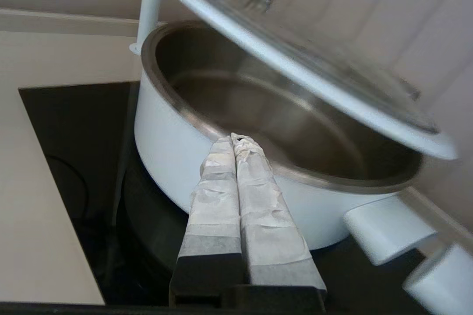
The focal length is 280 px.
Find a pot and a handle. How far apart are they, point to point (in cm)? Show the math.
Pot: at (214, 94), depth ≈ 43.3 cm
Handle: at (387, 229), depth ≈ 20.8 cm
Gap across the image ≈ 19.6 cm
Depth gap = 43.3 - 20.8 = 22.5 cm
Straight-line distance = √(gap across the image² + depth gap²) = √(19.6² + 22.5²) = 29.8 cm
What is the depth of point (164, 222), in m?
0.265
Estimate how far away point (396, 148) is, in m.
0.295
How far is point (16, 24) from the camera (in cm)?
44.7
